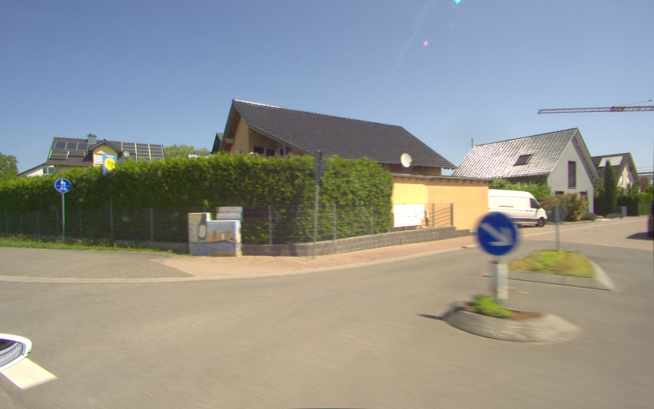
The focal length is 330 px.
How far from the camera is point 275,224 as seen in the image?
1128 cm

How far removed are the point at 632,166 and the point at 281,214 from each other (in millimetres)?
58229

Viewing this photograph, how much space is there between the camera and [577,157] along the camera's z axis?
34043 millimetres

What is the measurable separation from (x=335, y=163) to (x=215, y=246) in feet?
16.5

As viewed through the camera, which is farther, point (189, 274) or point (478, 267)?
point (478, 267)

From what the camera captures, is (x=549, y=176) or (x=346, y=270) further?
(x=549, y=176)

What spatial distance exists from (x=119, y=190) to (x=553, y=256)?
51.2 feet

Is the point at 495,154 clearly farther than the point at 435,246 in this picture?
Yes

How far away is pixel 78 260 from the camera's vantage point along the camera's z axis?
10207mm

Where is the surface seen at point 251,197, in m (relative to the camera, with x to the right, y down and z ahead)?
(-2.58, -0.42, 11.36)

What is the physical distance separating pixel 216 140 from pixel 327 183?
30304mm

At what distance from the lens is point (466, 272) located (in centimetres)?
864

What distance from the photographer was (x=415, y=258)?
1170 centimetres

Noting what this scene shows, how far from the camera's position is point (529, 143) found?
35812mm

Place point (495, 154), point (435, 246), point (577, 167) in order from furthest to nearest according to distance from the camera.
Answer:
point (495, 154) > point (577, 167) > point (435, 246)

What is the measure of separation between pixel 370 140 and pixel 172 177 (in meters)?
15.3

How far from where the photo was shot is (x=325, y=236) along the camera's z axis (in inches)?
465

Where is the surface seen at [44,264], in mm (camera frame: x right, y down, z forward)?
(-8081, 1479, 9553)

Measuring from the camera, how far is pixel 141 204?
42.6ft

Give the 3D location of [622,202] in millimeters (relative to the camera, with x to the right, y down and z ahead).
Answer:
(33129, -837, 37591)

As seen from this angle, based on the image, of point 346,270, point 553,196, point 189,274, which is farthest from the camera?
point 553,196

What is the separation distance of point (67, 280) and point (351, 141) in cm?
1798

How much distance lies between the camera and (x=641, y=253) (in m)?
12.9
